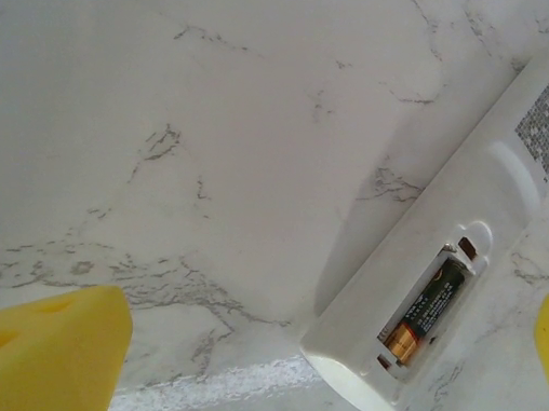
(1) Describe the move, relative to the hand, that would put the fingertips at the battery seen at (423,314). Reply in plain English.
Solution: The fingertips need to go 0.034 metres to the right, 0.051 metres down and 0.047 metres forward.
